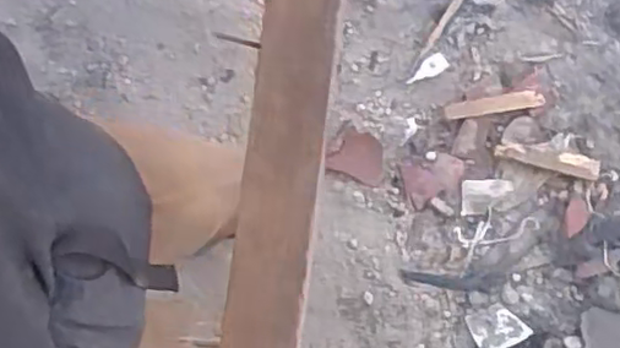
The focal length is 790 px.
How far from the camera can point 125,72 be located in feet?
5.050

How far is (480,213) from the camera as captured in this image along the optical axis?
143.0 centimetres

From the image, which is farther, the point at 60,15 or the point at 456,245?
the point at 60,15

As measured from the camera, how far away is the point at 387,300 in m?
1.420

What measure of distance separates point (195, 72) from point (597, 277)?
0.842 m

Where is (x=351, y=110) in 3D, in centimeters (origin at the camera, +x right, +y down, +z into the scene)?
(7.8, -12.0, 148.9)

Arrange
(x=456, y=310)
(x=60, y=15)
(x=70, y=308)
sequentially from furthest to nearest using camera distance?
(x=60, y=15) > (x=456, y=310) > (x=70, y=308)

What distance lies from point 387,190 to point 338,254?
14.9cm

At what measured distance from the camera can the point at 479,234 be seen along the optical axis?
1421mm

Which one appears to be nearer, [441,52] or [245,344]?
[245,344]

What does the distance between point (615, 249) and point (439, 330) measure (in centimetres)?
35.4

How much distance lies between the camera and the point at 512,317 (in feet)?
4.589

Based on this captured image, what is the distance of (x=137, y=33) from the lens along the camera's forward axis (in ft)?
5.090

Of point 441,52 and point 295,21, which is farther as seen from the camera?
point 441,52

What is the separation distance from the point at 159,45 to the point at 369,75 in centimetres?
41.2

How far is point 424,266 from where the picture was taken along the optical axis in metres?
1.420

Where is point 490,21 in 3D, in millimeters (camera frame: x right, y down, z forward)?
(350, -296, 1499)

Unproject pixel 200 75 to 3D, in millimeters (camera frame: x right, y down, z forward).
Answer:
(-210, -190, 1525)

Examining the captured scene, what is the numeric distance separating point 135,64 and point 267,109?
0.985m

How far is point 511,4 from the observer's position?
4.954 feet

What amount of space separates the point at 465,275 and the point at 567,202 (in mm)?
232

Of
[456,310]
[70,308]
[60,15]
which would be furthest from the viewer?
[60,15]

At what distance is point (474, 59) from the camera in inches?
58.84
